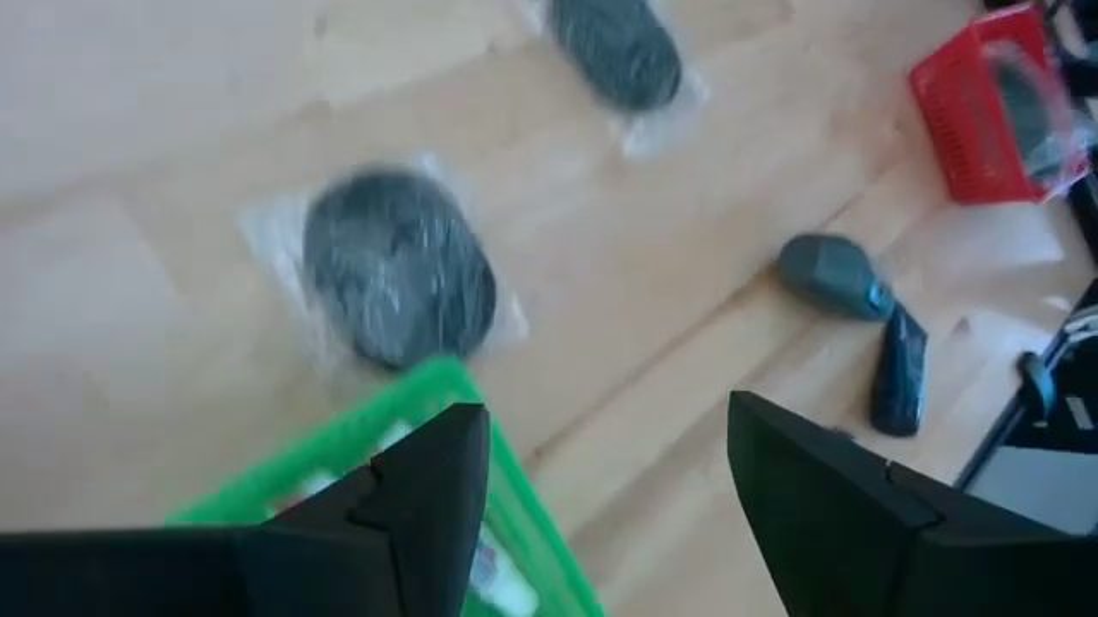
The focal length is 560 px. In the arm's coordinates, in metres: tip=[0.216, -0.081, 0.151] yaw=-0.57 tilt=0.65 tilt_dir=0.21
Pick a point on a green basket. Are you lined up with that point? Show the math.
Green basket: at (436, 386)
Where the gripper would land, going straight down: (438, 390)
Gap right in the image ~ 0.000 m
Gap up in the image ~ 0.001 m
Image right, in the arm's axes = (cos(yaw), sin(yaw)) = (cos(-0.57), sin(-0.57)) = (0.842, -0.540)
Image up, in the arm's axes = (-sin(yaw), cos(yaw)) = (0.540, 0.842)
Move = gap right * image right + gap up * image up = 0.000 * (0.842, -0.540) + 0.001 * (0.540, 0.842) = (0.001, 0.001) m
Target = tip + move = (0.216, -0.081) + (0.001, 0.001) = (0.217, -0.080) m
Length of the move = sqrt(0.001**2 + 0.001**2) = 0.001 m
Lined up (within 0.02 m)? 0.001 < 0.02, so yes
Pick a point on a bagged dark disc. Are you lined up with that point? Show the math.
Bagged dark disc: at (398, 271)
Where the gripper would land, going straight down: (438, 390)
Gap right in the image ~ -0.005 m
Gap up in the image ~ 0.052 m
Image right, in the arm's axes = (cos(yaw), sin(yaw)) = (cos(-0.57), sin(-0.57)) = (0.842, -0.540)
Image up, in the arm's axes = (-sin(yaw), cos(yaw)) = (0.540, 0.842)
Move = gap right * image right + gap up * image up = -0.005 * (0.842, -0.540) + 0.052 * (0.540, 0.842) = (0.024, 0.046) m
Target = tip + move = (0.216, -0.081) + (0.024, 0.046) = (0.240, -0.035) m
Length of the move = sqrt(0.024**2 + 0.046**2) = 0.052 m
Lined up (within 0.02 m)? 0.052 >= 0.02, so no
